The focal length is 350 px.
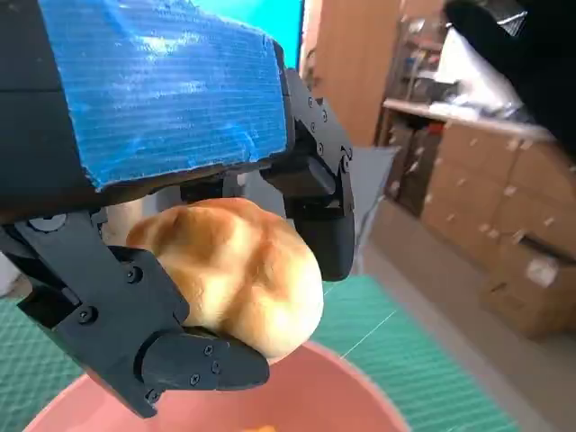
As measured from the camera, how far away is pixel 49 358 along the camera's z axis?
0.320m

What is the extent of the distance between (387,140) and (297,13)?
224.4 centimetres

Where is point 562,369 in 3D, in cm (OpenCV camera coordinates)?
(112.8, 62.1, 143.5)

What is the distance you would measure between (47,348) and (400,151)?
3082 millimetres

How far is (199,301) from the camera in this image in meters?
0.094

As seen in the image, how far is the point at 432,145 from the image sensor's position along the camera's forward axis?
8.780ft

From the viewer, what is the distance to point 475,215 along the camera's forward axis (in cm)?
216.7

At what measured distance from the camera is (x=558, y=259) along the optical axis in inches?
60.72

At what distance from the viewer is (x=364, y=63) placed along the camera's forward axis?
10.981 ft

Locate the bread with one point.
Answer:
(230, 274)

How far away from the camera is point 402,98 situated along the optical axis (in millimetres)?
3140

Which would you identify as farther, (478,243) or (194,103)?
(478,243)

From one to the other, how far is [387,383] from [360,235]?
3.029 ft

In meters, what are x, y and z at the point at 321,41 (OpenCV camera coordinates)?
(0.359, -1.825, 3.635)

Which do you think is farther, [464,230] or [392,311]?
[464,230]

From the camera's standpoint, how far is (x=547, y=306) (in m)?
1.550

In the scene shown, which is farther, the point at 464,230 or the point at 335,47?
the point at 335,47

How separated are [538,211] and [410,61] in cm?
183.0
